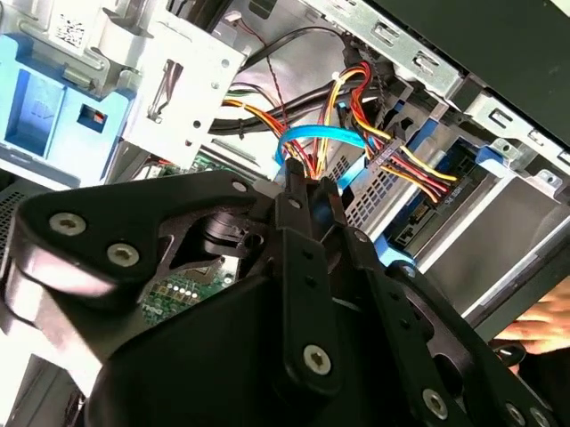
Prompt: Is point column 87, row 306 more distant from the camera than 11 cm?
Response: No

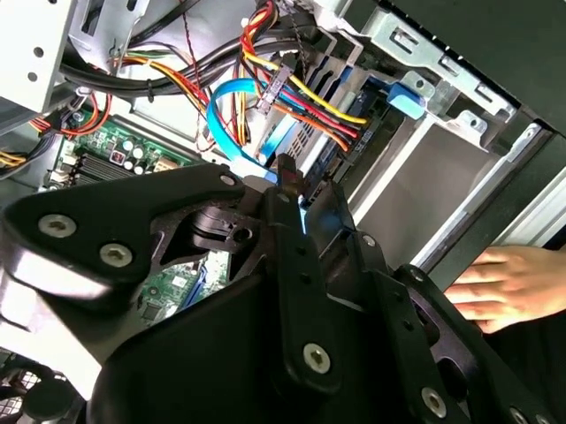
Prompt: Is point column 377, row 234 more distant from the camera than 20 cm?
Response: Yes

